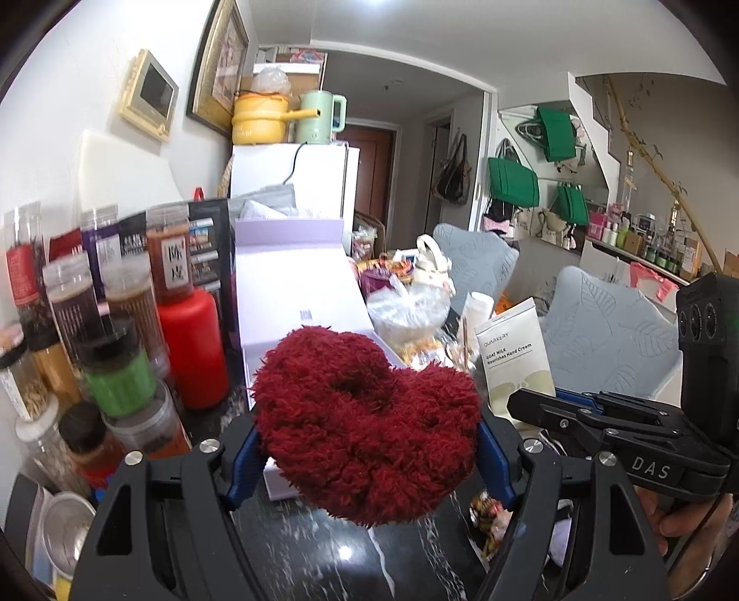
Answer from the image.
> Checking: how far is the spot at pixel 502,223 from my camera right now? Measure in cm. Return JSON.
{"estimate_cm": 185.0}
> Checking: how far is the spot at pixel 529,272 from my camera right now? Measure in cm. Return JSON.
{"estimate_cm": 218.1}
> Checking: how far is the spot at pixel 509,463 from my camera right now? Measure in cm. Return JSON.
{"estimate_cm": 6.6}
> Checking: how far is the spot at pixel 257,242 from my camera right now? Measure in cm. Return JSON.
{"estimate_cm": 51.9}
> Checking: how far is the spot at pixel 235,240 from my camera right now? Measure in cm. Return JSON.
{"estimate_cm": 49.8}
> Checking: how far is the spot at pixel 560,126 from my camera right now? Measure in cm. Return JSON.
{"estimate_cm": 153.9}
